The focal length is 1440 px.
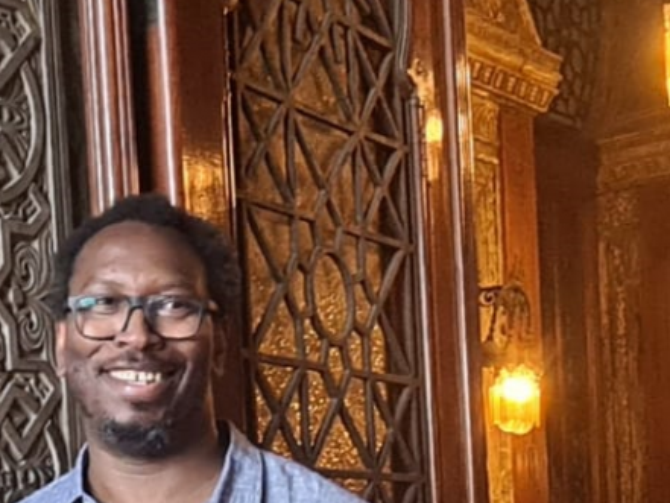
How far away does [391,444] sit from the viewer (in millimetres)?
2510

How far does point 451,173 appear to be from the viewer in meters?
2.71

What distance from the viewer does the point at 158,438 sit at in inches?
58.5

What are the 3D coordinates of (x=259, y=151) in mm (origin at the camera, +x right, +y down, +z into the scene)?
(-121, -159, 2285)

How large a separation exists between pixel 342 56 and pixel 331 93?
75mm

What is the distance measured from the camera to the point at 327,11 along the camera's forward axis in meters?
2.52

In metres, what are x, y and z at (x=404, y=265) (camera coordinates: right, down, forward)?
(0.13, 0.03, 2.61)

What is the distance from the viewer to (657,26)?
690 cm

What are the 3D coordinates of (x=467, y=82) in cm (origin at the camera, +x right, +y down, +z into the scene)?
(25, -32, 279)

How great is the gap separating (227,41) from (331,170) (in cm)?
35

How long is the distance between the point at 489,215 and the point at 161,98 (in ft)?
12.9

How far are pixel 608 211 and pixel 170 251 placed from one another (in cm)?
596

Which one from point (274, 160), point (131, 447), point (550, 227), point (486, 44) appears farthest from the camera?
point (550, 227)

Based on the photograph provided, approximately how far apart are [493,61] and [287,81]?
355 centimetres

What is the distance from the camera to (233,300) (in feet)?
5.25

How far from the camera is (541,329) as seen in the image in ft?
21.5

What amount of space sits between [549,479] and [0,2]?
4.90 m

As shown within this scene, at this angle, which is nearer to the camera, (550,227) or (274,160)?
(274,160)

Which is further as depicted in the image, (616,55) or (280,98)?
(616,55)

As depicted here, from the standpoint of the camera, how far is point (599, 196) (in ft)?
23.9

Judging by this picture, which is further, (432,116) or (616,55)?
(616,55)

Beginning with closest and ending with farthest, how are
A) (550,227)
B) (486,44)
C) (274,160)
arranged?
(274,160) → (486,44) → (550,227)

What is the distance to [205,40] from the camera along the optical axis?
2.11 metres
